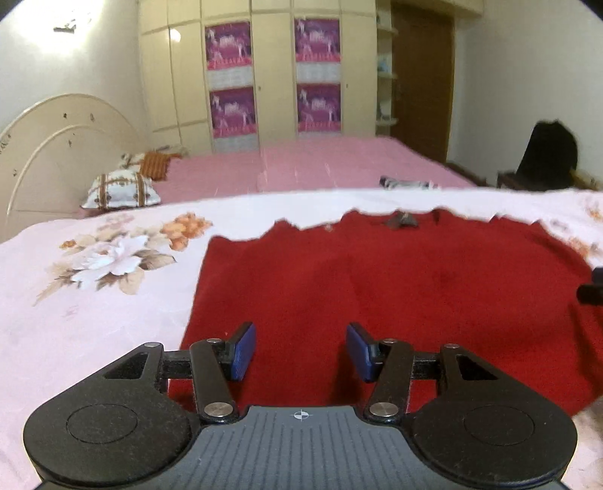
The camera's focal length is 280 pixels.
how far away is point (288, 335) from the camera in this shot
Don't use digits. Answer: seven inches
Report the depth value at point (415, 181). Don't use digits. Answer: forty-three inches
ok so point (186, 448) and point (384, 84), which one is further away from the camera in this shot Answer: point (384, 84)
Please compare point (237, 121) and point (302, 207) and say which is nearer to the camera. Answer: point (302, 207)
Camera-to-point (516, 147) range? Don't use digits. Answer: seventy-seven inches
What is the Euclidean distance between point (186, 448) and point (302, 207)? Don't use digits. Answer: thirteen inches
